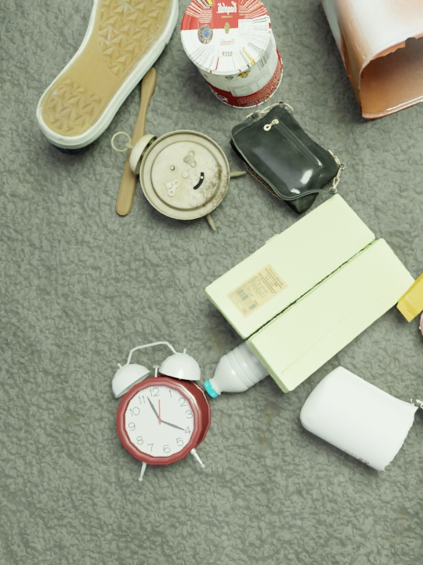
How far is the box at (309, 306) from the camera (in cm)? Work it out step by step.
Opposite edges: (248, 350), (387, 242)
True size ≈ 18.0 cm
Size in pixels = √((387 − 248)² + (350 − 242)²) = 176 px
Focal length ≈ 720 px
Depth = focal length × true size / size in pixels = 720 × 18.0 / 176 = 73.6 cm
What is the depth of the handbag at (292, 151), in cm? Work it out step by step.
Opposite edges: (258, 111), (332, 193)
True size ≈ 11.8 cm
Size in pixels = √((332 − 258)² + (193 − 111)²) = 110 px
Depth = focal length × true size / size in pixels = 720 × 11.8 / 110 = 77.2 cm
